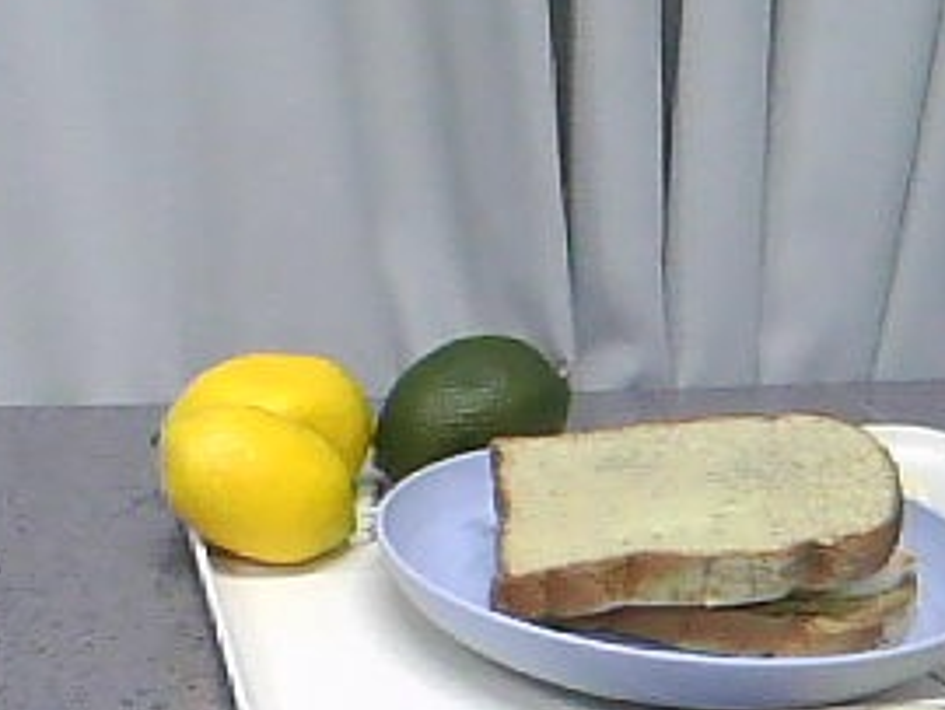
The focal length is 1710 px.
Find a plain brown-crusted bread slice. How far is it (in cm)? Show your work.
Location: (740, 508)
Edge pixels: (500, 528), (897, 497)
Size in pixels = sqrt((897 - 500)**2 + (528 - 497)**2) = 398 px
Physical size ~ 13.6 cm
Distance from the camera = focal length * physical size / size in pixels = 1710 * 13.6 / 398 = 58.4 cm
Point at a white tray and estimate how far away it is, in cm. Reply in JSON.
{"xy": [351, 683], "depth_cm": 58.1}
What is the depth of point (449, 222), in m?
0.838
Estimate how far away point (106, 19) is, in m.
0.755
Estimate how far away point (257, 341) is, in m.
0.838
